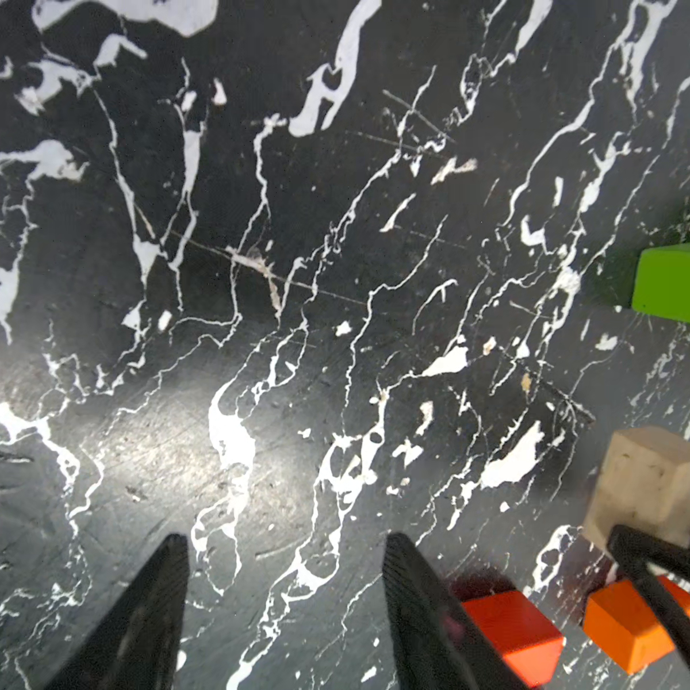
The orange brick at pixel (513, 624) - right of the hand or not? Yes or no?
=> Yes
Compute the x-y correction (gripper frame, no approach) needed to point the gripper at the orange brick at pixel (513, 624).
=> Right by 4.7in, then down by 5.1in
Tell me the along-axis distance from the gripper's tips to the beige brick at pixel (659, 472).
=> About 2.5in
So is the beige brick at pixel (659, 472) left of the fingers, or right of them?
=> Right
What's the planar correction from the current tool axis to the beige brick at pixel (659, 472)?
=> Right by 6.4in, then down by 1.5in
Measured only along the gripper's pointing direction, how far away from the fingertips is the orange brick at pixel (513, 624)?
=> About 2.2in
